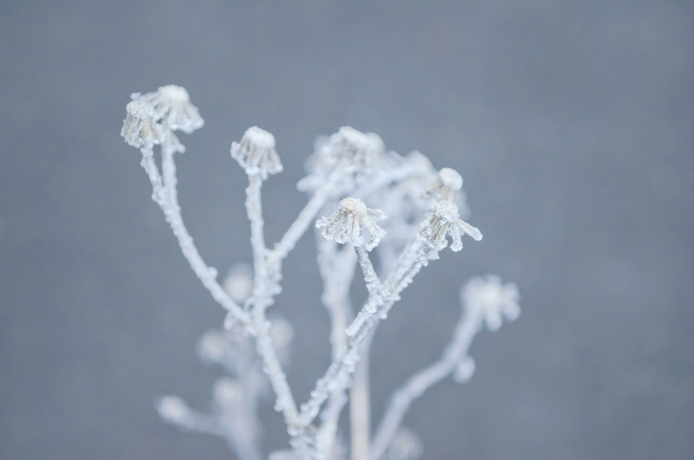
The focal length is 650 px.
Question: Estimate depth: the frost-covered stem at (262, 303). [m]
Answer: 0.10 m

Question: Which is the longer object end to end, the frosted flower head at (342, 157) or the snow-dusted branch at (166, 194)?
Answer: the snow-dusted branch

